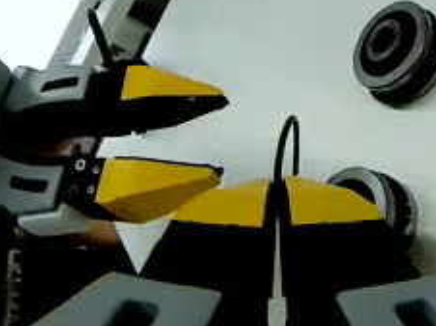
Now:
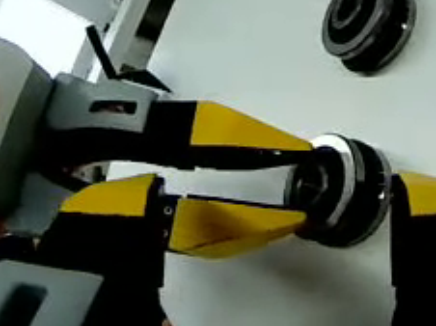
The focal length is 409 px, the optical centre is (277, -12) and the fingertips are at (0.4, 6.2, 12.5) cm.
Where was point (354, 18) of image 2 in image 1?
[391, 52]
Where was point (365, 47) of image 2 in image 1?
[402, 83]
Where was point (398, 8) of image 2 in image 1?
out of view
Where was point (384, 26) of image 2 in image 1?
[422, 63]
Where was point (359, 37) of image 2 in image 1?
[396, 73]
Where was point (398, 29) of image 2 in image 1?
[433, 66]
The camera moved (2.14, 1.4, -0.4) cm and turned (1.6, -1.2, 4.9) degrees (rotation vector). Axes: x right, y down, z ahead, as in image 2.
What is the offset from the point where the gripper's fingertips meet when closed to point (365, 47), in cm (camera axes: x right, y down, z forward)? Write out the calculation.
Match in image 1: (402, 83)
Lens distortion: too large to triangulate
Depth ~ 15.6 cm
Right of the camera = (x - centre x) * depth / focal length = (365 - 277) * 15.6 / 409 = 3.4 cm
Down from the camera = (y - centre y) * depth / focal length = (47 - (-12)) * 15.6 / 409 = 2.3 cm
Offset = (right, down, depth) - fingertips = (3.4, 2.3, 15.6) - (0.4, 6.2, 12.5) = (3.0, -3.9, 3.1) cm
Between the fingers? no
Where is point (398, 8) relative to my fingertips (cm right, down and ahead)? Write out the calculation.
Match in image 1: out of view, so can't triangulate
Depth ~ 15.7 cm
Right of the camera ~ 4.8 cm
Down from the camera ~ 0.8 cm
Offset = (right, down, depth) - fingertips = (4.8, 0.8, 15.7) - (0.4, 6.2, 12.5) = (4.4, -5.4, 3.2) cm
Between the fingers? no
